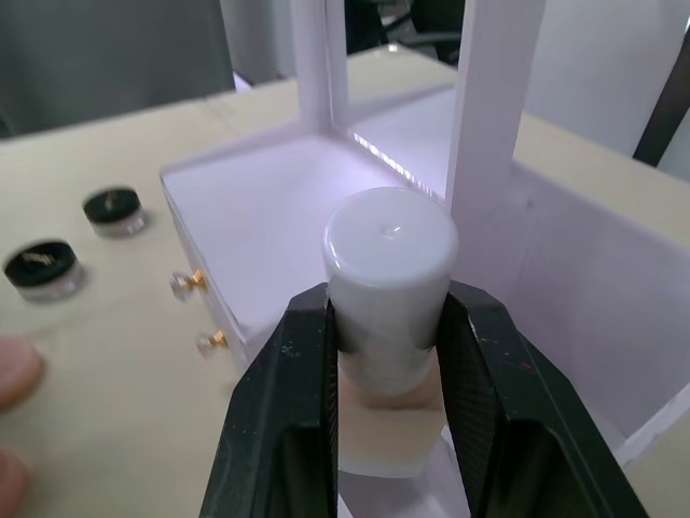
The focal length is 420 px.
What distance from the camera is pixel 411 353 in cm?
8.8

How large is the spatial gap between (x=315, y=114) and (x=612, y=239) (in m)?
0.207

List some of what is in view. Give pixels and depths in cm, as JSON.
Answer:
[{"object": "white-capped bottle", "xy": [388, 285], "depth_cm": 7.3}]

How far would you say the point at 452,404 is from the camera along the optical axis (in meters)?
0.082

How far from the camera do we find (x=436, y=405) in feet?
0.335

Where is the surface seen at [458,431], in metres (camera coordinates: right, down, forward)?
(0.020, 0.033, 0.078)

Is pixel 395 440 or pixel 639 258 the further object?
pixel 639 258

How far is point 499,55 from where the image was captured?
0.158 m

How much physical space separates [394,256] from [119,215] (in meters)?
0.406

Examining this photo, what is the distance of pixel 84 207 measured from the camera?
0.410 metres

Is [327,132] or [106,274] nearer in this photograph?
[327,132]

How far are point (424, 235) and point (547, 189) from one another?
18.4 cm

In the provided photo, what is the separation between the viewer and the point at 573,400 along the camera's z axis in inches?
2.41

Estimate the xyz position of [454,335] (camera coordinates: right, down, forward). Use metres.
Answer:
(0.021, 0.016, 0.083)

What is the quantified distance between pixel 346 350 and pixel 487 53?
0.127 metres

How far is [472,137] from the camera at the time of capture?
0.589 ft

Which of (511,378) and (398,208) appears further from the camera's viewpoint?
(398,208)

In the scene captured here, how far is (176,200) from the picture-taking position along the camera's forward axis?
24.9 centimetres
